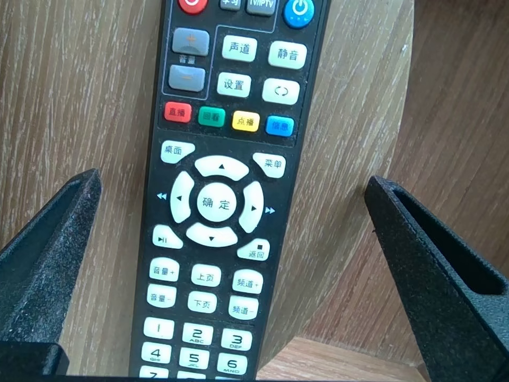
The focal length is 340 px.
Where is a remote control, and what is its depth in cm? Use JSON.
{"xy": [239, 45], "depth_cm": 10.4}
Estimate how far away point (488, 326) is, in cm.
6.5
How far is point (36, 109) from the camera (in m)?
0.128
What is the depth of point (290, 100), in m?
0.106
